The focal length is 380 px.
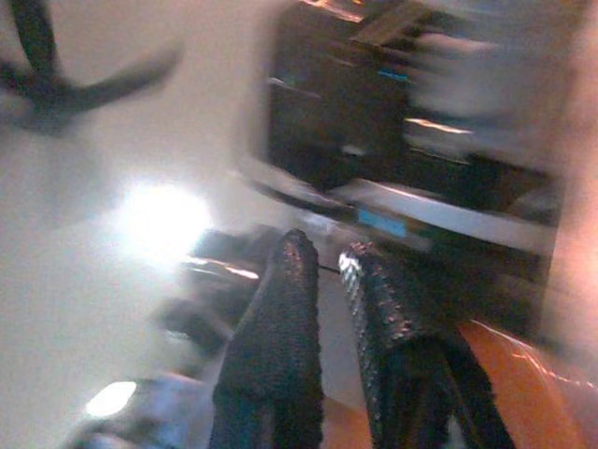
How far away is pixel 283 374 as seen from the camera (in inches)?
2.27

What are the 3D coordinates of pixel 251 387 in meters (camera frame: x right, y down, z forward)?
(-0.008, 0.024, 0.057)

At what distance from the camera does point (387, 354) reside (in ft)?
0.212

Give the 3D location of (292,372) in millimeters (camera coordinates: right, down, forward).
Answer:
(-1, 22, 58)

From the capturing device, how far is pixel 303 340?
6.2cm

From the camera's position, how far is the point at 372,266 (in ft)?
0.274

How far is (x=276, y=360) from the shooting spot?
0.059 metres

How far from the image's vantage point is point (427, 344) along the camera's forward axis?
0.208ft

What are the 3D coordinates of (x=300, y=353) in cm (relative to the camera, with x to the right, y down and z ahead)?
(0.0, 2.0, 6.0)

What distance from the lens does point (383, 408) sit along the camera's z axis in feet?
0.206

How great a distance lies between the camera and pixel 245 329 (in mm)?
66

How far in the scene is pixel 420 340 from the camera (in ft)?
0.209
